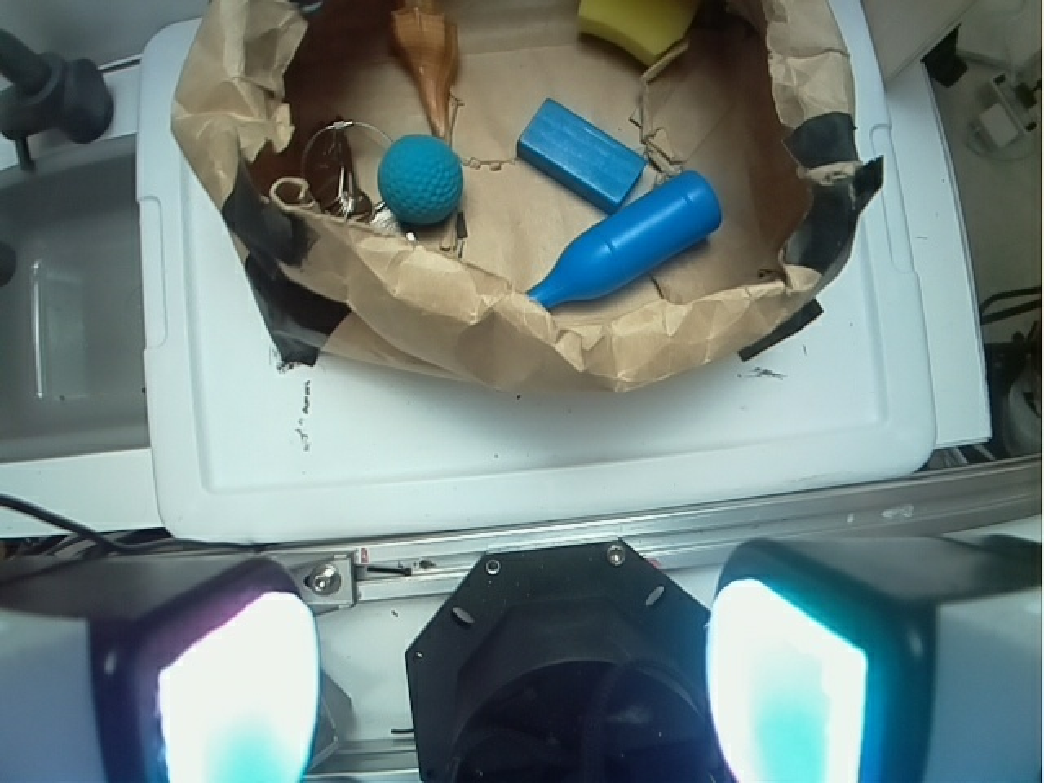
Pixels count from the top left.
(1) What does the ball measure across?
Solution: 0.041 m
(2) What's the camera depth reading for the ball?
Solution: 0.255 m
